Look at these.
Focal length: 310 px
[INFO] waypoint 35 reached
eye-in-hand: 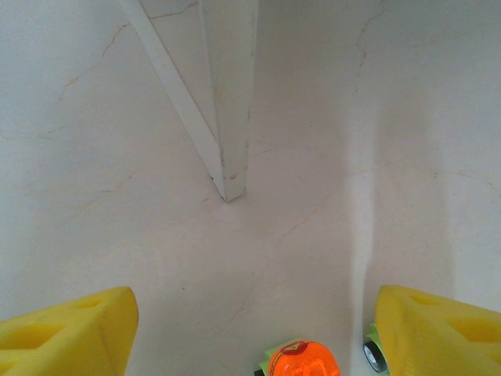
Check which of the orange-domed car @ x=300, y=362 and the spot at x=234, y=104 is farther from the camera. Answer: the orange-domed car @ x=300, y=362
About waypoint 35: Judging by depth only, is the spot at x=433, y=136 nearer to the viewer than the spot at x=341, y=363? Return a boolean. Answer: false
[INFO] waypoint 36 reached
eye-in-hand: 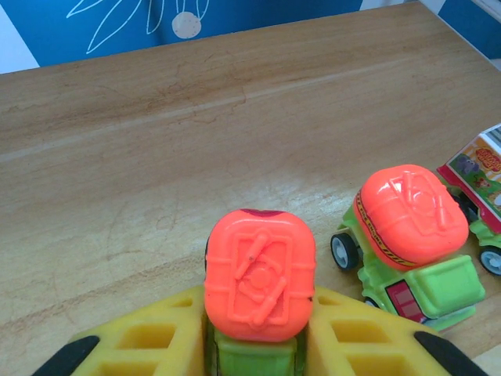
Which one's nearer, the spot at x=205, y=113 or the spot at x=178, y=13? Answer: the spot at x=205, y=113
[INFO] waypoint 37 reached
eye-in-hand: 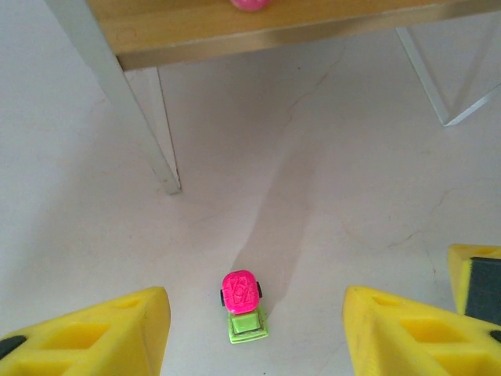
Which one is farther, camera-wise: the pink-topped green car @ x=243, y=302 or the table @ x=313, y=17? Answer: the pink-topped green car
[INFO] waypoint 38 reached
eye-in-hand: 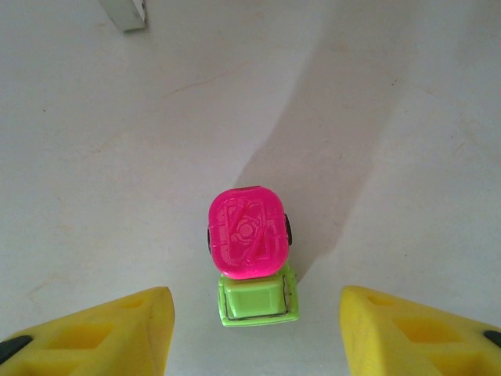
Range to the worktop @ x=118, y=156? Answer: approximately 132 mm
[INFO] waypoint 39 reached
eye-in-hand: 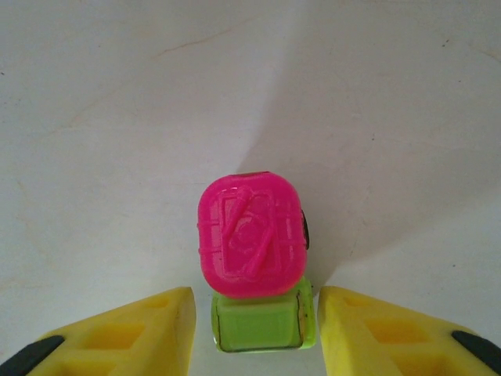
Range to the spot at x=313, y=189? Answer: approximately 104 mm
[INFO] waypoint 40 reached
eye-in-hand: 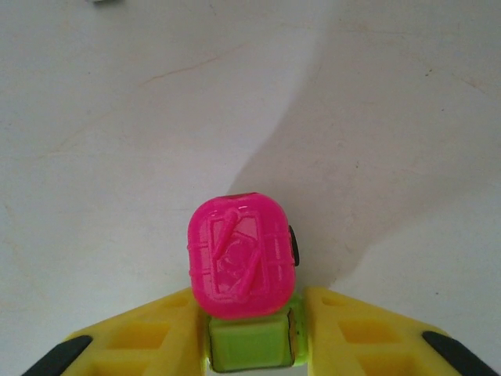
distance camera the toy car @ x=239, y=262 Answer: approximately 71 mm
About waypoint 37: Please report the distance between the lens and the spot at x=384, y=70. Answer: approximately 332 mm
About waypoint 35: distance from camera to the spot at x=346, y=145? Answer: approximately 181 mm
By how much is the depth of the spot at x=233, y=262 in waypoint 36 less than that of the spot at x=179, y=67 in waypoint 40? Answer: 44 mm
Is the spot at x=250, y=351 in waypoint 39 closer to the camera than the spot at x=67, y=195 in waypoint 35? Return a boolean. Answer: true
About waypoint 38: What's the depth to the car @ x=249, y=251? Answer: approximately 96 mm
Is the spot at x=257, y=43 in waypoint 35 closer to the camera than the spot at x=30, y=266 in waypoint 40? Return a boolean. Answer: false
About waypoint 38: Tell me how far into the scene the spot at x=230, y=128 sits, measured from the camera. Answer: approximately 135 mm
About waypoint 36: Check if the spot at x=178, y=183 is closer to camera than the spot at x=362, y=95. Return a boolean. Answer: true
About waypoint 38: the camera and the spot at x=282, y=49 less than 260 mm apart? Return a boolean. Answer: true
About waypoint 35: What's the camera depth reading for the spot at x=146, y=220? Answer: approximately 158 mm
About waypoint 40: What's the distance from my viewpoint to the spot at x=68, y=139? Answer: approximately 108 mm
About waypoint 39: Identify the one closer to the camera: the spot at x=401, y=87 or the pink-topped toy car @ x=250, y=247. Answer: the pink-topped toy car @ x=250, y=247
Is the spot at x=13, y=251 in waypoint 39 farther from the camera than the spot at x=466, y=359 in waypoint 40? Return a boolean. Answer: true
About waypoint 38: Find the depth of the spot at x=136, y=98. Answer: approximately 135 mm
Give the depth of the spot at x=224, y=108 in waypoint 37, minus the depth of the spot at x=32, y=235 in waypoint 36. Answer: 193 mm
